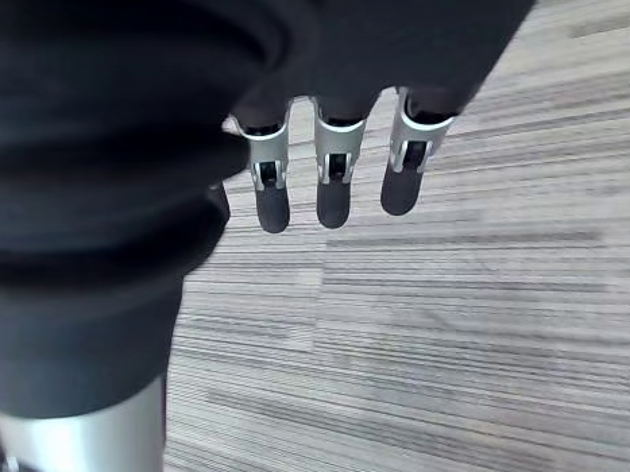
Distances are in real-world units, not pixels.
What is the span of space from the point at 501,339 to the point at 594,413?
11.5 centimetres

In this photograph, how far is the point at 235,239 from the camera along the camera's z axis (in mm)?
803

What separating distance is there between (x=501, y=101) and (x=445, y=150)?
9.4 centimetres

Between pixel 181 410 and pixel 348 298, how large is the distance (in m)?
0.36

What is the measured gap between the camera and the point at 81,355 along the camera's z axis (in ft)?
0.20

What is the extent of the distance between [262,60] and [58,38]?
1.08 inches

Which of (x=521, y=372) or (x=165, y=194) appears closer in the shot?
(x=165, y=194)

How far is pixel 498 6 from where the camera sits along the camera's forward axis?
7.5cm

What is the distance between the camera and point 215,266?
801 millimetres

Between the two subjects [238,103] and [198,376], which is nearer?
[238,103]

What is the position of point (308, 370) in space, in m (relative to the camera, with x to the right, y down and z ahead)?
(-0.010, 0.204, 0.630)

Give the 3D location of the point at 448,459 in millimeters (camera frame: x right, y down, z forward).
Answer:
(159, 268, 509)

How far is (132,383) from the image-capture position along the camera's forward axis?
72mm

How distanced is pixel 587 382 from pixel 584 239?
0.17m

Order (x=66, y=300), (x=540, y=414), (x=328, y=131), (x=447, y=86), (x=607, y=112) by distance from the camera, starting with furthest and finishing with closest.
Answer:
(x=607, y=112) → (x=540, y=414) → (x=328, y=131) → (x=447, y=86) → (x=66, y=300)

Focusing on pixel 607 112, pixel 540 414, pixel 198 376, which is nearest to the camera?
pixel 540 414

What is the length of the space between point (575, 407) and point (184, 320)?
611 millimetres

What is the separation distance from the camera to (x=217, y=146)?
2.53 inches

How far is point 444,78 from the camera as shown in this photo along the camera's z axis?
9.1 cm

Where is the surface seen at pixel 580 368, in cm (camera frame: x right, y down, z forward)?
(28.9, 14.8, 49.5)

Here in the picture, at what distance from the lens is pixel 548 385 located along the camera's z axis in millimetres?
501

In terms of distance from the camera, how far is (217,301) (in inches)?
30.04
